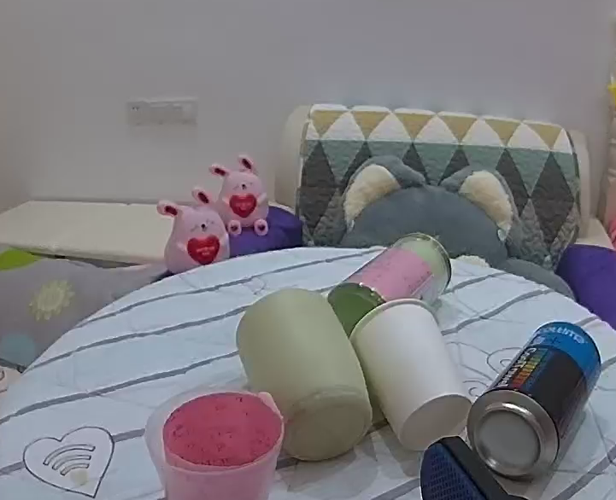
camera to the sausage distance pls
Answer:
Sausage not visible.
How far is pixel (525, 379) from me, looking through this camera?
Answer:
0.30 m.
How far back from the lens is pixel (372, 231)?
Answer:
1.08 m.
